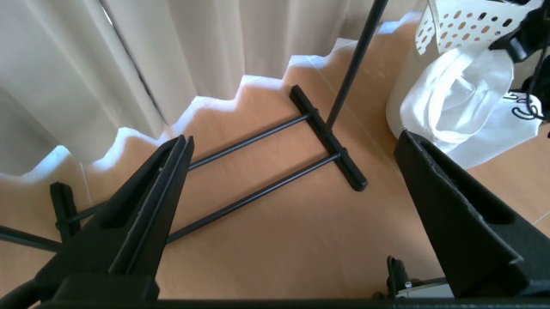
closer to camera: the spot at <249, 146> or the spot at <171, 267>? The spot at <171, 267>
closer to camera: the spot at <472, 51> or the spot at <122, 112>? The spot at <472, 51>
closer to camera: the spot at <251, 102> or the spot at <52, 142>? The spot at <52, 142>
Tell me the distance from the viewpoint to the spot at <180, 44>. 72.2 cm
